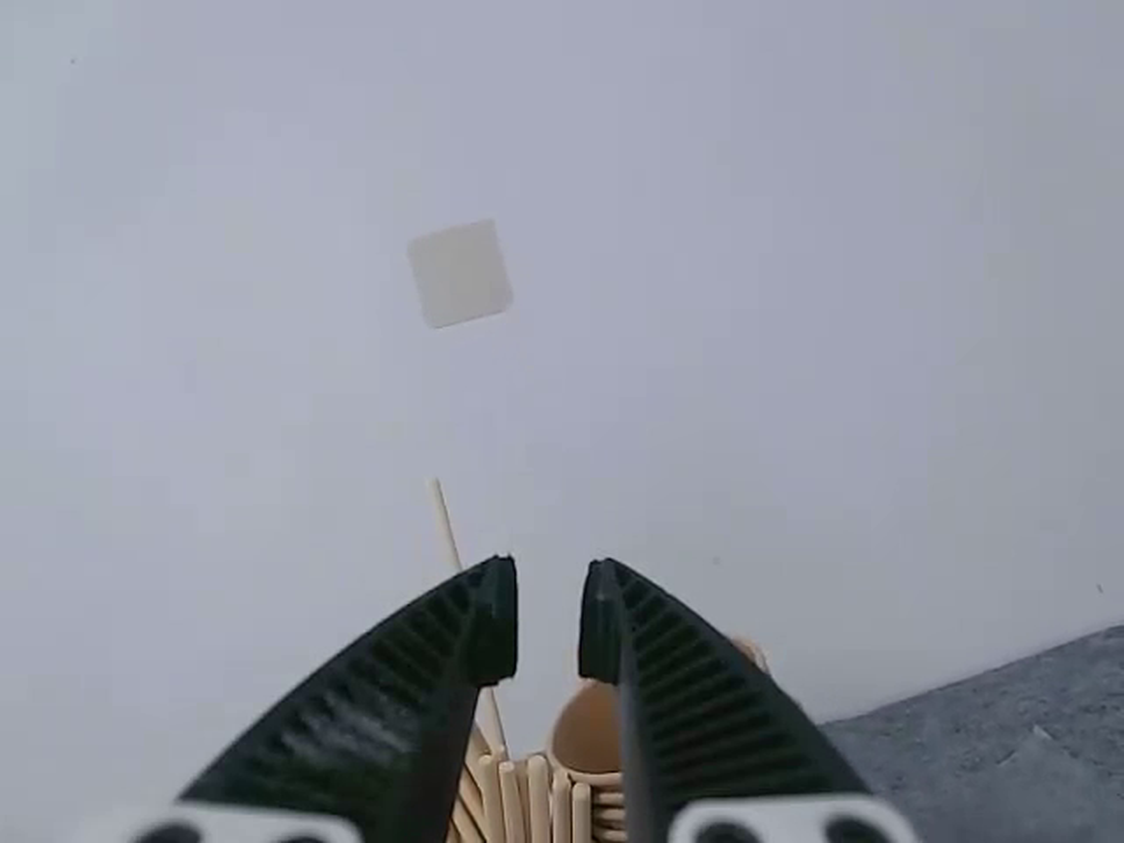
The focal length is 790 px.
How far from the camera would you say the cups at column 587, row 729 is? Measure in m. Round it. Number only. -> 0.27
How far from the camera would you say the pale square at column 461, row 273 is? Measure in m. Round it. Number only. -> 0.50
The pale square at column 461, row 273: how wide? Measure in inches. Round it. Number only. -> 2
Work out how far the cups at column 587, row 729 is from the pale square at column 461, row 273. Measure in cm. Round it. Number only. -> 31
